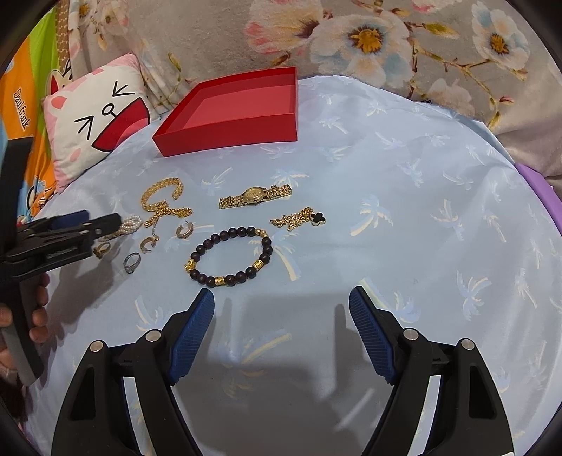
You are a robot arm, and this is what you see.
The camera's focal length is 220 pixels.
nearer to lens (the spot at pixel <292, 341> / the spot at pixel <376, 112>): The spot at pixel <292, 341>.
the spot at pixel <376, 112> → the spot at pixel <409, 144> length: 0.10 metres.
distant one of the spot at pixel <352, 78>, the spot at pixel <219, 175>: The spot at pixel <352, 78>.
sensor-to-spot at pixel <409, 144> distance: 0.26 metres.
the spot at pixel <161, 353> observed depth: 0.06 metres.
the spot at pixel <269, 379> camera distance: 0.11 metres.
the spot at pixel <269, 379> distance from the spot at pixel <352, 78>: 0.52 metres.
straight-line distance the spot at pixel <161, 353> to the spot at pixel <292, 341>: 0.08 metres.
